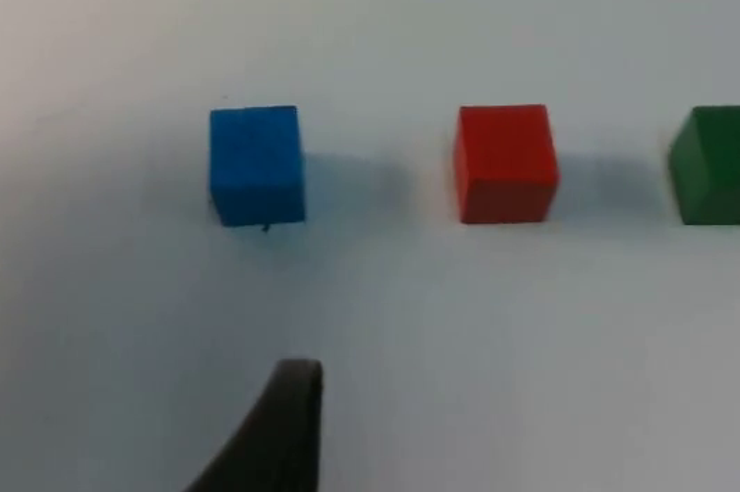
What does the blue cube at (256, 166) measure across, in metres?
0.050 metres.
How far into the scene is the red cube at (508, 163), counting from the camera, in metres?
0.450 metres.
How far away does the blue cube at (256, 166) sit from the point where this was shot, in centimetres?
45.2 centimetres.
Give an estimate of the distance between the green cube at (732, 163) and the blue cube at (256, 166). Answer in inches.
9.8 inches.
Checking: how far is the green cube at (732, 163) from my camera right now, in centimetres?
44.6 centimetres.
